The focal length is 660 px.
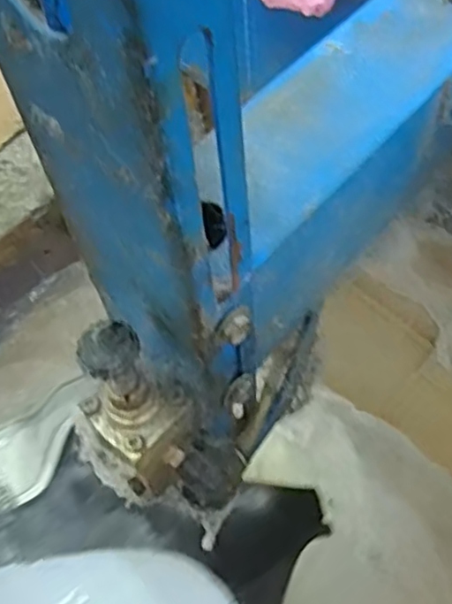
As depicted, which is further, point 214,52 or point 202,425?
point 202,425

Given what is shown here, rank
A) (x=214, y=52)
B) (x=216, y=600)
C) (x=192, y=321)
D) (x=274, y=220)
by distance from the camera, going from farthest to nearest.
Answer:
(x=216, y=600) → (x=274, y=220) → (x=192, y=321) → (x=214, y=52)

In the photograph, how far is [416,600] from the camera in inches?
22.18

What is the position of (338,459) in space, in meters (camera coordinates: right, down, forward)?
(0.108, 0.149, 0.631)

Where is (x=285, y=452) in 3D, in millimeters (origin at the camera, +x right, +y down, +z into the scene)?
(59, 143, 640)

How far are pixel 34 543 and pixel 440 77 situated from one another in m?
0.354

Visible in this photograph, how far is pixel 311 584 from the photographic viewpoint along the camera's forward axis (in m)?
0.584

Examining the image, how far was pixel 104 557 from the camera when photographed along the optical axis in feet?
1.381

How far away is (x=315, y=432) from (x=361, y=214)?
0.406m

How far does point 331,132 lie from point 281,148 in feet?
0.071

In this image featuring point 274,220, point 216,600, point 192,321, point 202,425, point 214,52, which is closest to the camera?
point 214,52

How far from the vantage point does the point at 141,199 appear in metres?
0.159

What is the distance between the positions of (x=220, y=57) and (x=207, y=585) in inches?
14.55

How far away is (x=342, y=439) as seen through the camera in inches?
25.11

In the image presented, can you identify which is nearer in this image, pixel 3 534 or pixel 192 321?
pixel 192 321

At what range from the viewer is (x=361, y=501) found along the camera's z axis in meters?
0.609

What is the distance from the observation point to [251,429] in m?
0.299

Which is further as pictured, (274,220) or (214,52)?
(274,220)

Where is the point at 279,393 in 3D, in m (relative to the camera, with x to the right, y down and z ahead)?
(0.025, 0.042, 0.307)

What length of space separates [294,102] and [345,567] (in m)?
0.459

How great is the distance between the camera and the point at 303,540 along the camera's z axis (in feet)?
1.522

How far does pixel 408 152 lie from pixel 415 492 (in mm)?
414

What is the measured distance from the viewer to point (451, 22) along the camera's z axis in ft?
0.903
